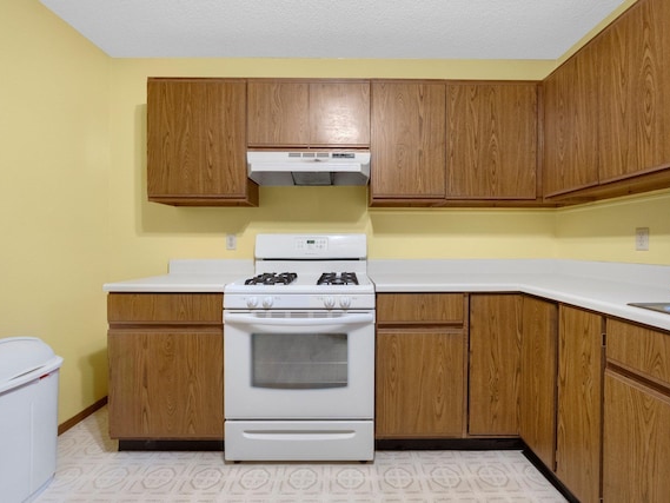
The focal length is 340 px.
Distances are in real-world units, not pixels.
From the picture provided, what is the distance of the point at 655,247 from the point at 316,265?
183 cm

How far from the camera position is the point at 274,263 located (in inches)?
91.5

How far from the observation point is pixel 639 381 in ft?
3.46

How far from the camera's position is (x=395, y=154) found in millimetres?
2058

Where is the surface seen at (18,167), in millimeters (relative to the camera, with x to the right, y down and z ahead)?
(-1624, -429, 1829)

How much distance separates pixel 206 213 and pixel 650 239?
2.60 metres

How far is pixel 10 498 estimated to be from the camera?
1436mm

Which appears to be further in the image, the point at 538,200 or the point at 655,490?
the point at 538,200

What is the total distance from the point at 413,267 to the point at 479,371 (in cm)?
82

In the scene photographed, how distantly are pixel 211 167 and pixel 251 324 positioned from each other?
0.98 metres

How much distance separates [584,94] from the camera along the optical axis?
1627 millimetres

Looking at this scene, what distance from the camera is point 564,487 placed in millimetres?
1492

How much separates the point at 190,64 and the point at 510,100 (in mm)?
2137

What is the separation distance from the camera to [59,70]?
2.07 m

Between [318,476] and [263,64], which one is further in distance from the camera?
[263,64]

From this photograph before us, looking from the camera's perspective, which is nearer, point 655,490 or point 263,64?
point 655,490

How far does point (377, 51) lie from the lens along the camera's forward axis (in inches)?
90.2

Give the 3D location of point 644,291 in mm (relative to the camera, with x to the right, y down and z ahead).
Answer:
(1382, 179, 1484)

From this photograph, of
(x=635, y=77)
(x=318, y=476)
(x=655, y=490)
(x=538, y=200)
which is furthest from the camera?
(x=538, y=200)

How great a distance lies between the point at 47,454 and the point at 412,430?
173cm

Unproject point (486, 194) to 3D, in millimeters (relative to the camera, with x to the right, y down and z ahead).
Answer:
(929, -344, 2067)

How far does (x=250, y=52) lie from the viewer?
92.6 inches

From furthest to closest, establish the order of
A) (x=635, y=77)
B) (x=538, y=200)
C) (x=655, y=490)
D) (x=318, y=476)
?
(x=538, y=200), (x=318, y=476), (x=635, y=77), (x=655, y=490)
